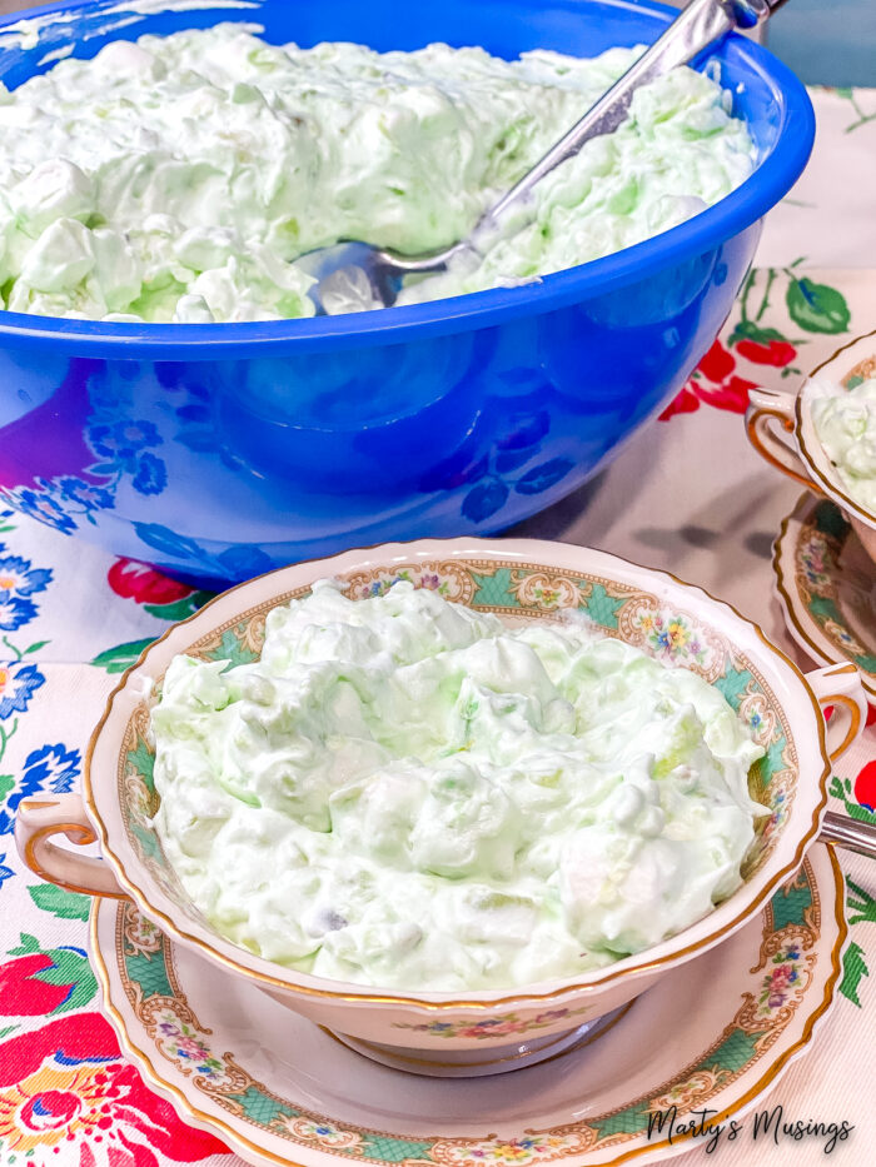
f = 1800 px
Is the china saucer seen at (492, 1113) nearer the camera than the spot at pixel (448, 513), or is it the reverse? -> the china saucer seen at (492, 1113)
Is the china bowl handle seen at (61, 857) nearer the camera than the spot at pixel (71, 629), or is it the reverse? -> the china bowl handle seen at (61, 857)
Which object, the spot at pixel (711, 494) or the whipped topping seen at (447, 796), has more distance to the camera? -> the spot at pixel (711, 494)
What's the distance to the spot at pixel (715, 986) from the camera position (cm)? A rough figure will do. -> 35 centimetres
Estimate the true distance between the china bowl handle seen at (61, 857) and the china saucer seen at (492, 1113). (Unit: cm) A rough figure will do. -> 10 centimetres
